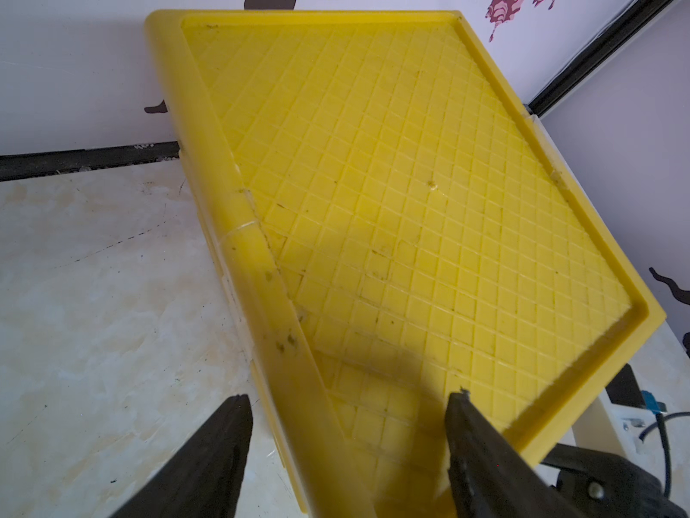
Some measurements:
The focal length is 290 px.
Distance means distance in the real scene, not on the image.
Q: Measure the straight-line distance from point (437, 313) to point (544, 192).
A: Best guess: 111mm.
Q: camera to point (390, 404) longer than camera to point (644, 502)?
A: no
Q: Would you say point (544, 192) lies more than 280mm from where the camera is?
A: no
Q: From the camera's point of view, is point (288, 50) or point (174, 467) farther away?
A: Looks like point (288, 50).
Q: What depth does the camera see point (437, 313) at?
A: 108mm.
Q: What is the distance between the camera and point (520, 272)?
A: About 137mm from the camera.
